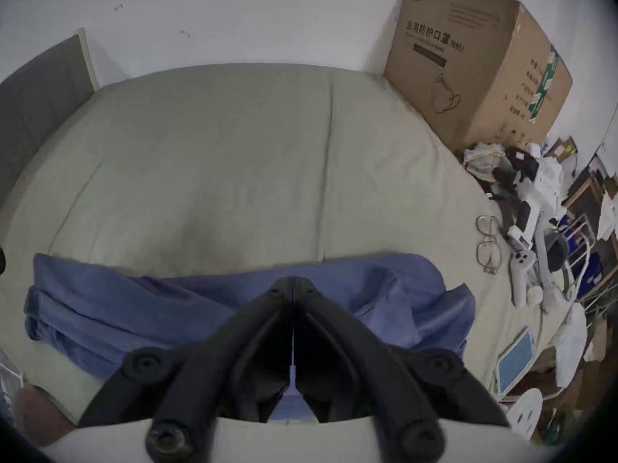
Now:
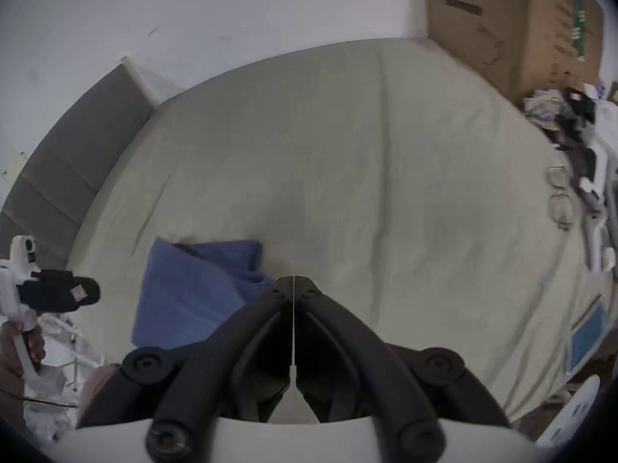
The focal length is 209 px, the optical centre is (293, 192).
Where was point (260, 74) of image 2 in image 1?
[210, 78]
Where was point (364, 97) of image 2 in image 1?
[309, 123]
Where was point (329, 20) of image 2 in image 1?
[292, 39]
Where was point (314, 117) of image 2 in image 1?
[254, 135]
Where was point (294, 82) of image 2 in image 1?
[241, 94]
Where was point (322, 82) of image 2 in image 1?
[269, 100]
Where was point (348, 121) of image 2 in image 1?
[288, 146]
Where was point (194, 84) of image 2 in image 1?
[142, 73]
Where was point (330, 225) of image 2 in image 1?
[258, 256]
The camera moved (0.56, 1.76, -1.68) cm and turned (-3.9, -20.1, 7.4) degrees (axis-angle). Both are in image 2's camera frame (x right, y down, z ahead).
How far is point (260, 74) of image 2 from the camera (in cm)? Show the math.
In image 1: (210, 78)
Lens distortion: too large to triangulate
Depth ≈ 71.0 cm
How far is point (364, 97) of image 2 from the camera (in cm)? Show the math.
In image 1: (309, 123)
Lens distortion: too large to triangulate
Depth ≈ 43.6 cm
